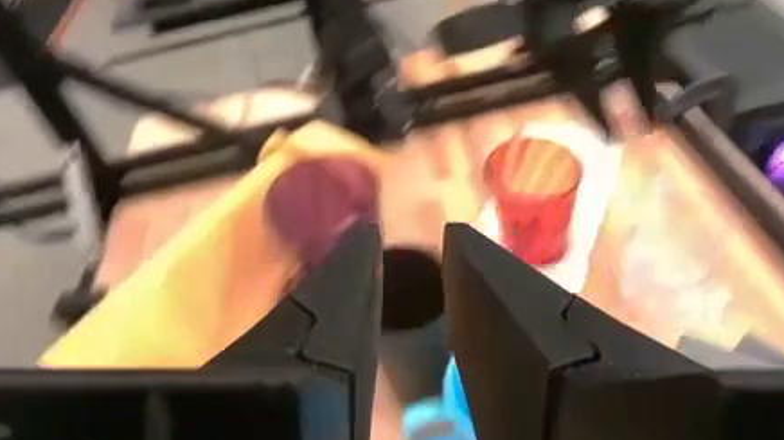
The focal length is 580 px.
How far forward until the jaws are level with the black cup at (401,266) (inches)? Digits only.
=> 11.1
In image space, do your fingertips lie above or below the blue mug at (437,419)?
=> above
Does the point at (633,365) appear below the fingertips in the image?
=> yes
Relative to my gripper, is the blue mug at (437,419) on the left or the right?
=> right
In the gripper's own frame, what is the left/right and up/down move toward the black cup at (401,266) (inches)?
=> 0.7 to the right and 7.2 down
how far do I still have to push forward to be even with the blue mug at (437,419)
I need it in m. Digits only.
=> 0.205
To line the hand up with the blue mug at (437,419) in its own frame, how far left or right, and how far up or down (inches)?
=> 1.6 to the right and 10.0 down
